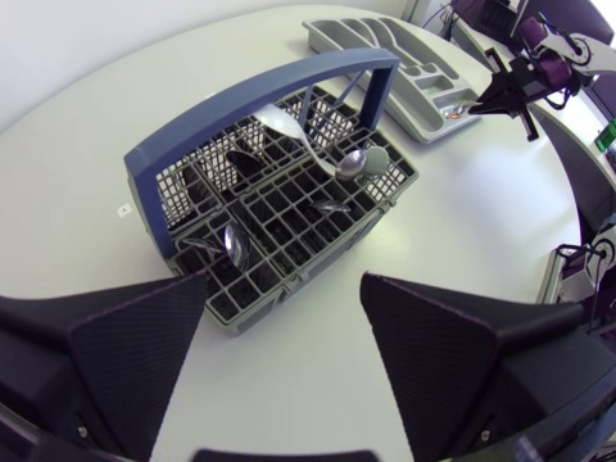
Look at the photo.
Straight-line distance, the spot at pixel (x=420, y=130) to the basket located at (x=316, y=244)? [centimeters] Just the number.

32

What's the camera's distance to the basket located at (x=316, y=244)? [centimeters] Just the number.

21

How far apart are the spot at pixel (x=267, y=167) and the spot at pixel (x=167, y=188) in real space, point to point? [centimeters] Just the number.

8

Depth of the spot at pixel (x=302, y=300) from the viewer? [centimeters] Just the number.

31

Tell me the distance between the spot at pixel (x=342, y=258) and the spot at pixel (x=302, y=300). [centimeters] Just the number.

7

